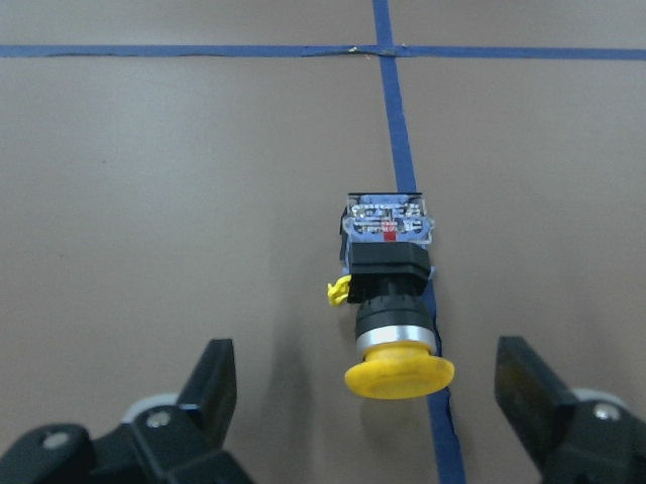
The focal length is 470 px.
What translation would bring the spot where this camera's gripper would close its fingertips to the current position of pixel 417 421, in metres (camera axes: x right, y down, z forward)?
(0.022, 0.031, 0.022)

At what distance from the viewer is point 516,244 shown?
0.222 meters

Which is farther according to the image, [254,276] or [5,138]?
[5,138]

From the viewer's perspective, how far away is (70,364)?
7.27 inches

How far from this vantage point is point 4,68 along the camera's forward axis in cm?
26.0

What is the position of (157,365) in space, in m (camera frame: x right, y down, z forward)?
(-0.068, 0.049, 0.186)

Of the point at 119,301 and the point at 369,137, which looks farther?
the point at 369,137

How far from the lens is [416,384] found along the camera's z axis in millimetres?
163

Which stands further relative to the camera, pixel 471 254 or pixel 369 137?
pixel 369 137

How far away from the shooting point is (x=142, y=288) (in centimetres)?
20.2

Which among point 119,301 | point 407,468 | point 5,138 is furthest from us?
point 5,138

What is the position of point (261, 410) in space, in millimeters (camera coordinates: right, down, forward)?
(-26, 65, 180)

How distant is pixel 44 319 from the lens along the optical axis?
0.633 ft

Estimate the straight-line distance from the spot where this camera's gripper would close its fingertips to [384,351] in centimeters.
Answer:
0.8

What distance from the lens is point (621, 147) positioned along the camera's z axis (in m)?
0.254

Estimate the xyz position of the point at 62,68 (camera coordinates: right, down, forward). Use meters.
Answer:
(-0.150, -0.096, 0.262)

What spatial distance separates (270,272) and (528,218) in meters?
0.127

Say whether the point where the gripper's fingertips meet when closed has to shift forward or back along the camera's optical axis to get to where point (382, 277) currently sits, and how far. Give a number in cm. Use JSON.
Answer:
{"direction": "forward", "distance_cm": 2.0}

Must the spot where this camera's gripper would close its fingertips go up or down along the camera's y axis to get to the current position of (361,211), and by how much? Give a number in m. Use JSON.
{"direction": "up", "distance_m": 0.051}

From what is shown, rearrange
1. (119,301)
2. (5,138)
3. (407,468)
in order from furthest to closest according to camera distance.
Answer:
(5,138), (119,301), (407,468)

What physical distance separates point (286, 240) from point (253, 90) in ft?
0.319

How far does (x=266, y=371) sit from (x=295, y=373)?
0.011m

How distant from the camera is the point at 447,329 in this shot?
200 millimetres

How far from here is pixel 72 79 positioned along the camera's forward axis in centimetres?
25.8

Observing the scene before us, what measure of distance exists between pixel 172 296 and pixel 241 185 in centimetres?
6.4

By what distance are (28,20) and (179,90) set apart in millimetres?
111

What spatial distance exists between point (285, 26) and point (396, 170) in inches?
4.86
